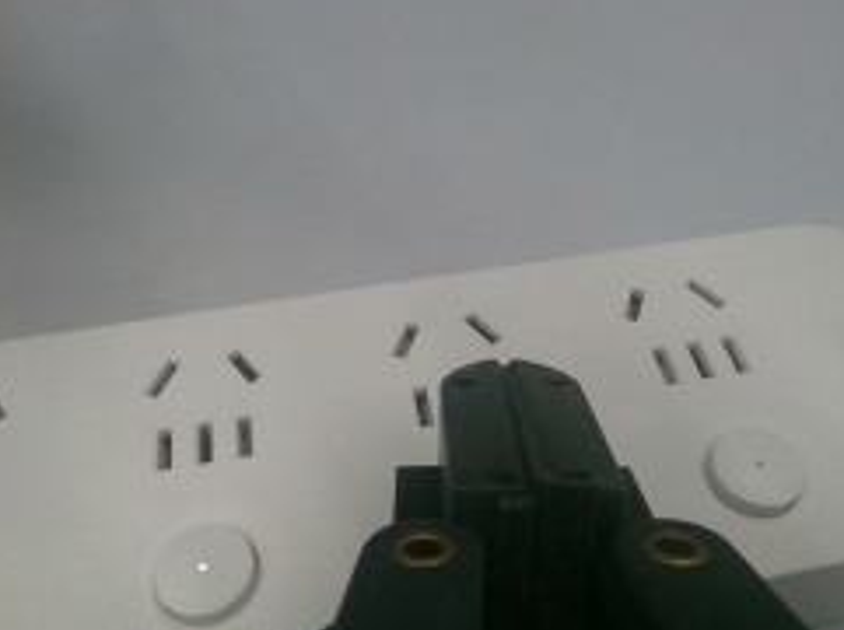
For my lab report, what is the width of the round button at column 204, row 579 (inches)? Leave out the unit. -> 0.6
